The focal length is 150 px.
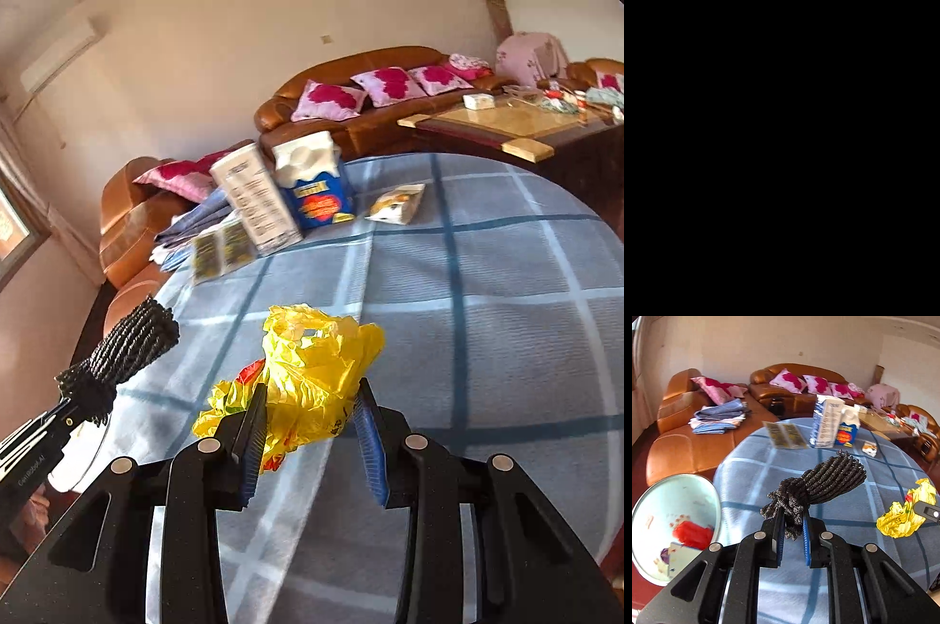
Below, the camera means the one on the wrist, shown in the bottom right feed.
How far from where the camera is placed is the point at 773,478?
0.826ft

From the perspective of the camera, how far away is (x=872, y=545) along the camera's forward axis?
0.061 meters

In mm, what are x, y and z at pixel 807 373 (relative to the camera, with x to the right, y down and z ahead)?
(348, -1672, 2125)

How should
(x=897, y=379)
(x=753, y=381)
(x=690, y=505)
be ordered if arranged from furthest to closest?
(x=897, y=379) > (x=753, y=381) > (x=690, y=505)

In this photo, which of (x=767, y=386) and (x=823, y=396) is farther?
(x=767, y=386)

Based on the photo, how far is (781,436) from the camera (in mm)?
356

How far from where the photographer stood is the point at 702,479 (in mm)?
243

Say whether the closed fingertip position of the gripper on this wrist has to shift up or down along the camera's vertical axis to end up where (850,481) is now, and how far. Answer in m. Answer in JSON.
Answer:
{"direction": "up", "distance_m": 0.025}

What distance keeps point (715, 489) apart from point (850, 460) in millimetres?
222

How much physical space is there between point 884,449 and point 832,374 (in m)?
2.719

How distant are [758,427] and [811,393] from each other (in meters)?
1.593

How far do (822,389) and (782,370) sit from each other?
2.331ft

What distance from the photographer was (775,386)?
181.8cm

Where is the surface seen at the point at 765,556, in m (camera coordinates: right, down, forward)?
(-0.011, 0.046, 0.067)

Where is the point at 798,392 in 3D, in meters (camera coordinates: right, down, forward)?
(0.168, -1.116, 1.886)

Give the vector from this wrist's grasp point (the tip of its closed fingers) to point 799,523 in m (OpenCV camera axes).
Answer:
(0.004, 0.001, -0.034)

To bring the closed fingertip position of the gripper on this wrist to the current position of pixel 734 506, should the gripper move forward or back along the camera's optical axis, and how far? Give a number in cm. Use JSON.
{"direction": "forward", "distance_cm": 6.7}

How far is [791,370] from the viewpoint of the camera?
2.029 m

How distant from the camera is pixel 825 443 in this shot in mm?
351

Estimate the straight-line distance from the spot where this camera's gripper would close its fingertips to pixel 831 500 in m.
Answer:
0.125

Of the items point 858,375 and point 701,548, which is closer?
point 701,548

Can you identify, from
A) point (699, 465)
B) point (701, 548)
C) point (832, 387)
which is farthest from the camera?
point (832, 387)

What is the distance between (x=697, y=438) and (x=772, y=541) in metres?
0.882

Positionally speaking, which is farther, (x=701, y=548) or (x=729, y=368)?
(x=729, y=368)

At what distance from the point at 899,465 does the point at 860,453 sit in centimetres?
13.7

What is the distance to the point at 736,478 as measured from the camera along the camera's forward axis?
23.8 cm

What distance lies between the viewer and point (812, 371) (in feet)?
7.112
